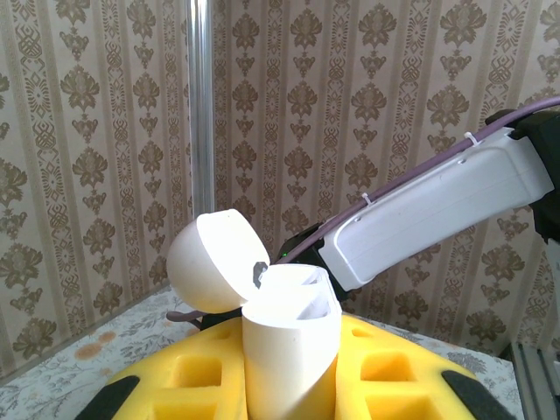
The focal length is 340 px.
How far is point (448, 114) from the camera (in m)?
0.605
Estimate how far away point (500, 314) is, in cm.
64.6
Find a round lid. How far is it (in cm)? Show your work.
Location: (214, 255)
Edge pixels: (187, 225), (246, 301)
Size in the image = sqrt((246 - 187)^2 + (301 - 225)^2) = 96 px
Physical size ≈ 1.9 cm
Depth = focal length * physical size / size in the image = 340 * 1.9 / 96 = 6.7 cm
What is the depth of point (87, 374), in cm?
53.3
